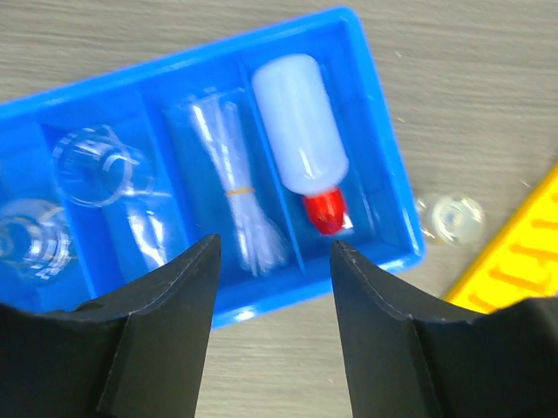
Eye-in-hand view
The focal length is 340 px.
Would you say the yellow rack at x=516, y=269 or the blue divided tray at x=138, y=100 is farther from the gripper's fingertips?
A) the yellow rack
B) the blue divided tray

A) the yellow rack

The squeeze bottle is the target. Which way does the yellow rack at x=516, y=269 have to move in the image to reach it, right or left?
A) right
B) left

B) left

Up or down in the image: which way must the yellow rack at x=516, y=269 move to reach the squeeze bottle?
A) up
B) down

A) up

